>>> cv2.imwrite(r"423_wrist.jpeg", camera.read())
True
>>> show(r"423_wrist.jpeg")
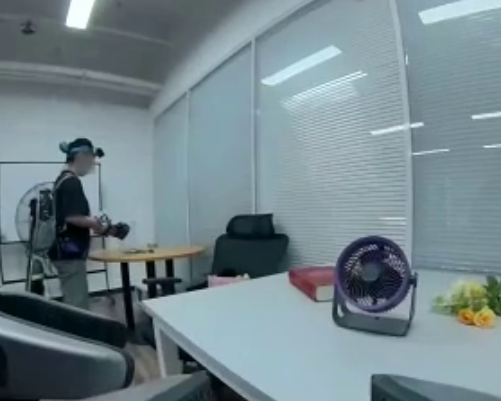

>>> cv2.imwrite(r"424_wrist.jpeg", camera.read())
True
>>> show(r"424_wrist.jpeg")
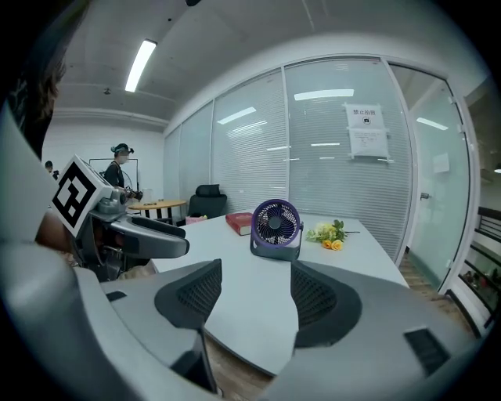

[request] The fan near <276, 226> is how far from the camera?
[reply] 1.2 feet
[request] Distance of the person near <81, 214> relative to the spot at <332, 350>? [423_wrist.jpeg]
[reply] 5.3 feet
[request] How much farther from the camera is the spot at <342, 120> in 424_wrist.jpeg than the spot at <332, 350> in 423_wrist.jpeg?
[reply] 1.0 feet
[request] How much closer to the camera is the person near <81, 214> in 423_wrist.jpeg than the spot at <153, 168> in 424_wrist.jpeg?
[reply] 3.7 feet
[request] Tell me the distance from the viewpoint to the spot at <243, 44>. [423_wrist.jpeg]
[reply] 7.3 feet
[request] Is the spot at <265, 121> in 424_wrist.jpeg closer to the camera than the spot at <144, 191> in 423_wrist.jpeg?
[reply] yes
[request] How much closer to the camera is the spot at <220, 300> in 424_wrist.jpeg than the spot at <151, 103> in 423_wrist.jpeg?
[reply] 12.3 feet
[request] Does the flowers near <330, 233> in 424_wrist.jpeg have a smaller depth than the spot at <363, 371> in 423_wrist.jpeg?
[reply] no
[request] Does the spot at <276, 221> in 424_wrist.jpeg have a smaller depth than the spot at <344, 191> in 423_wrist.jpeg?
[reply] yes
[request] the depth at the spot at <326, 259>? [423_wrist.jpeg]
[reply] 4.9 feet
